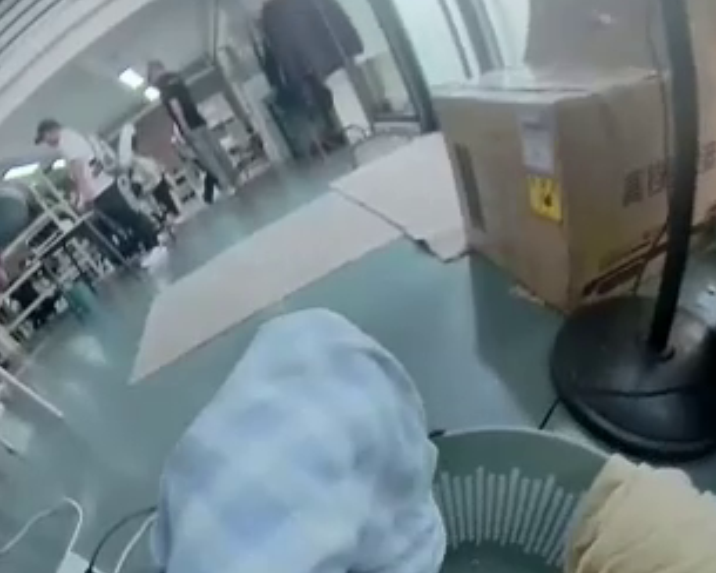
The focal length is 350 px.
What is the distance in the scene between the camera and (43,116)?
364.1cm

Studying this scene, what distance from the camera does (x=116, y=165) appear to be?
2.720 metres

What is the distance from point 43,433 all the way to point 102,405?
519 mm

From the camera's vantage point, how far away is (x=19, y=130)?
3.423 metres

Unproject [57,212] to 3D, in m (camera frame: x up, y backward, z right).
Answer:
(1.244, -3.657, -3.727)

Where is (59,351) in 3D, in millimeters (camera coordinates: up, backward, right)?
(-403, -2270, -2476)

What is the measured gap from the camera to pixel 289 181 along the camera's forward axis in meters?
3.148

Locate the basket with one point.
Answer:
[510,491]

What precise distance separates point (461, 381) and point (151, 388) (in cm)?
114.4

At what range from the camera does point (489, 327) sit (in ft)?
2.943

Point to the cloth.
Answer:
(289, 487)

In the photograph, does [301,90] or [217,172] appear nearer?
[301,90]

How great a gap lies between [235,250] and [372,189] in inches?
35.00

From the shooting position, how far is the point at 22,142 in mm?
3709

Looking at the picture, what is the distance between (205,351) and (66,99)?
5041mm

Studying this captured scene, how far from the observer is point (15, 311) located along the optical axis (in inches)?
145.42

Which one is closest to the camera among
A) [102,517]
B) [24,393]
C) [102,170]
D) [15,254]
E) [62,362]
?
[102,517]

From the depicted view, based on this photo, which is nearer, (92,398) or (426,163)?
(92,398)

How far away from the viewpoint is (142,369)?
1.369m
